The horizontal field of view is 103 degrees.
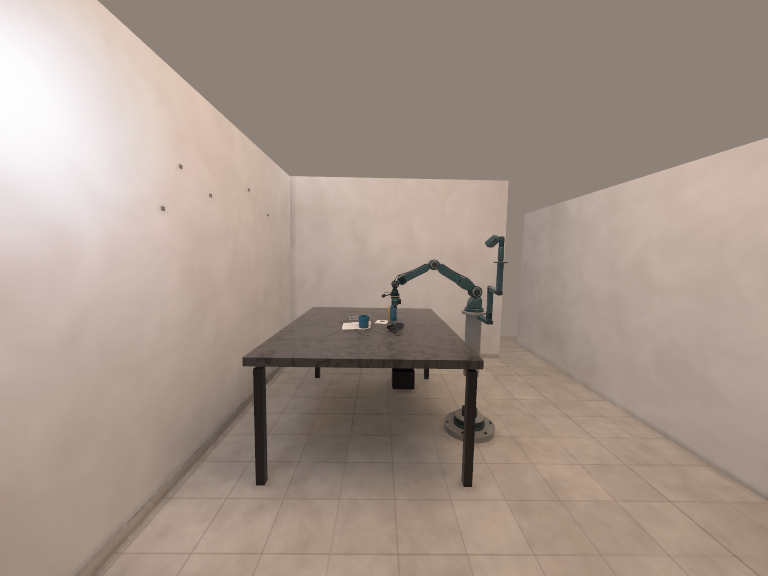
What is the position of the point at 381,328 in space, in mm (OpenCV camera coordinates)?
(-19, 310, 2318)

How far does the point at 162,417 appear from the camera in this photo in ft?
5.312

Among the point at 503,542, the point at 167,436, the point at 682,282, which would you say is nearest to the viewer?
the point at 503,542

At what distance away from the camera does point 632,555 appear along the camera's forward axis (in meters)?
1.343

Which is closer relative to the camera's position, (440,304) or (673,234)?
(673,234)

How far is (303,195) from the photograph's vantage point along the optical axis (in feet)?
12.501

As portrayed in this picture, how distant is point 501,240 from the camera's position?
169.5 cm

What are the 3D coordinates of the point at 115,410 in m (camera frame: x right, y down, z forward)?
(-1.176, 0.537, 1.329)

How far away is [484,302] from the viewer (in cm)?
396.6

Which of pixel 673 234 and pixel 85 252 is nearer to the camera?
pixel 85 252

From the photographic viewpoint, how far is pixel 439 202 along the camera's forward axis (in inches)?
151.11

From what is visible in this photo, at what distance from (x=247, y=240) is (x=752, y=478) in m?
3.721

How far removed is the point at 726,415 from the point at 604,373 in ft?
3.335

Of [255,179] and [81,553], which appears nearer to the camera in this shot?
[81,553]

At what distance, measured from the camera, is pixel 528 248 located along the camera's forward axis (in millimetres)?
4409

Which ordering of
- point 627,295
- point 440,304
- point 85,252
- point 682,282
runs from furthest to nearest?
point 440,304, point 627,295, point 682,282, point 85,252

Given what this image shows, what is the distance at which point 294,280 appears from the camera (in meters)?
3.910

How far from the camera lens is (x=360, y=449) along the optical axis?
205.7cm

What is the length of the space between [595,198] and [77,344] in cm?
395.7

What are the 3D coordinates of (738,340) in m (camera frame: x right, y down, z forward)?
(2.121, 0.314, 1.815)

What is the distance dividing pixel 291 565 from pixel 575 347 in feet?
10.692

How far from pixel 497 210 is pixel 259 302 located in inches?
118.87

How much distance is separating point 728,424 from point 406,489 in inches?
79.28
